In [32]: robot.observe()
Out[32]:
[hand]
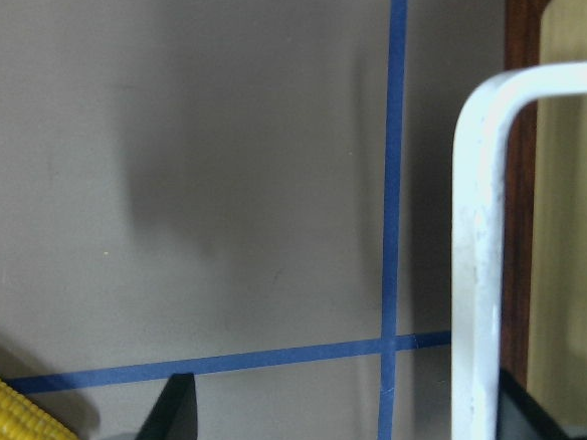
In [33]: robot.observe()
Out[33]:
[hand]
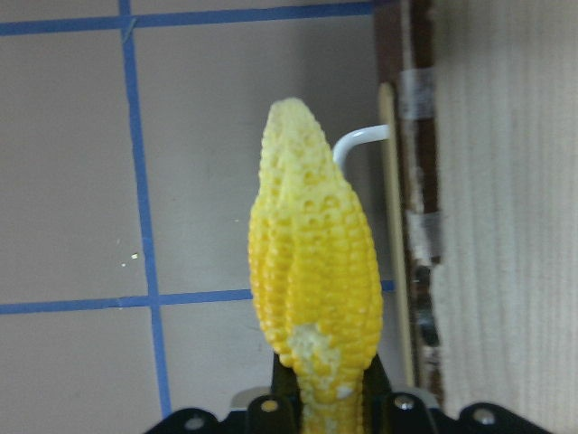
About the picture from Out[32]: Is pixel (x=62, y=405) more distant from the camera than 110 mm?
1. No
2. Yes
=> 2
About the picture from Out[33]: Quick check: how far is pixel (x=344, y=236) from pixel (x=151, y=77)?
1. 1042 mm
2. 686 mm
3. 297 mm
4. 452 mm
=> 3
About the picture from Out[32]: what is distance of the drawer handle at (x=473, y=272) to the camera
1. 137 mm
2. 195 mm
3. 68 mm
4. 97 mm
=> 1
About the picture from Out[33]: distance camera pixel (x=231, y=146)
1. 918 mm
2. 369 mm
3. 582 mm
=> 2
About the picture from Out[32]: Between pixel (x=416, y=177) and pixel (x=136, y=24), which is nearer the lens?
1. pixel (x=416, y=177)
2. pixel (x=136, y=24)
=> 2
